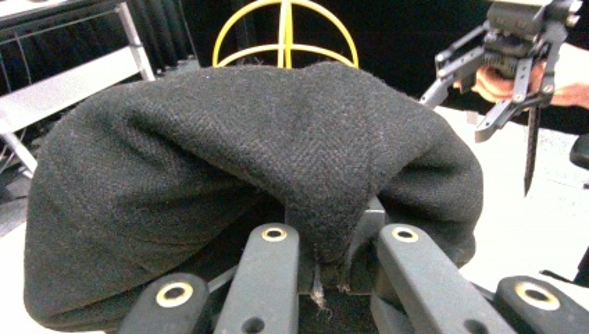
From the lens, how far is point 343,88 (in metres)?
0.086

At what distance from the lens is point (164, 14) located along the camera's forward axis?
228.3 centimetres

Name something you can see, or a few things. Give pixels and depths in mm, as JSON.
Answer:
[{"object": "fabric", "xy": [264, 160], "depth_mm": 74}]

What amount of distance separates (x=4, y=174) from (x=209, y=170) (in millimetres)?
2416

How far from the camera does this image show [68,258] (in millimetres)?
92

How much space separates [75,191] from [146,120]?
0.102 ft

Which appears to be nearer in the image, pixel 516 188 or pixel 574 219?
pixel 516 188

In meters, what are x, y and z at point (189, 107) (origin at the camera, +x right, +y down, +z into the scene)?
(-0.028, -0.016, 0.079)

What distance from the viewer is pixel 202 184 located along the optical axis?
87mm

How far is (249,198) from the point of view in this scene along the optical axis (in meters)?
0.105

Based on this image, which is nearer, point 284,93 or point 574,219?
point 284,93

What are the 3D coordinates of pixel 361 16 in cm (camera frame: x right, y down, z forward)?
(30.8, -69.2, 137.5)

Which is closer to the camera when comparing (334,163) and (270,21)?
(334,163)

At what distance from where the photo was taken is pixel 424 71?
1431 mm

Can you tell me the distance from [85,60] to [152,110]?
2.265 m

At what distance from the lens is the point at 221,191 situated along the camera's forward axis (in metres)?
0.095

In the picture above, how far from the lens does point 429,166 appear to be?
0.094 m

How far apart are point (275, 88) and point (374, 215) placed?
45 millimetres
